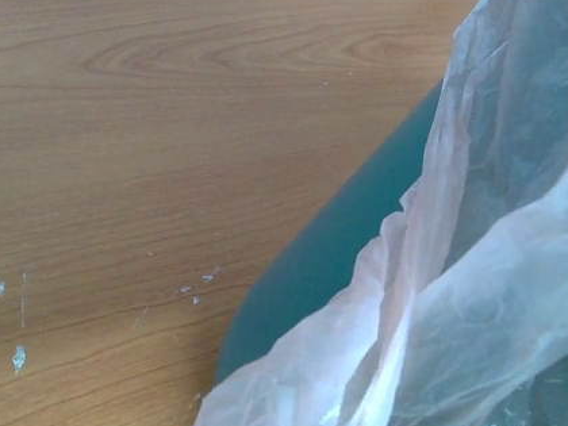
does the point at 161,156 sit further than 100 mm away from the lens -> Yes.
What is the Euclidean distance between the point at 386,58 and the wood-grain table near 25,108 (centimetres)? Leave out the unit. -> 33.7
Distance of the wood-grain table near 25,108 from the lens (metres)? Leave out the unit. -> 0.317
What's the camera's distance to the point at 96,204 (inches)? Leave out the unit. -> 12.2
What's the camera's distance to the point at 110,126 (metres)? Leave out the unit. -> 0.340
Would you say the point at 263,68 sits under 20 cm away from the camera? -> No.
